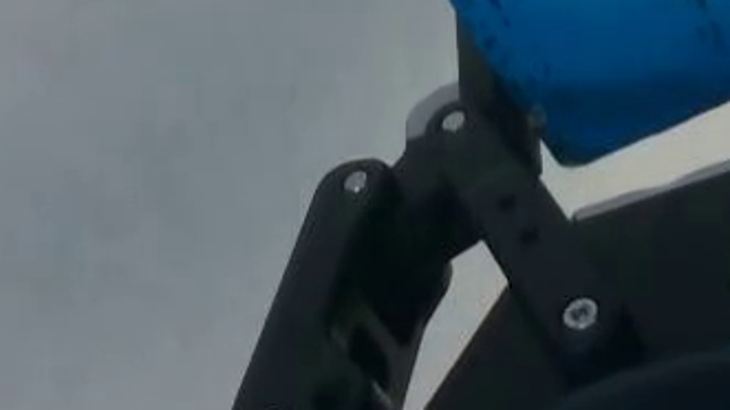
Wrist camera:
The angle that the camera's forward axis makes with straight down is 40 deg.
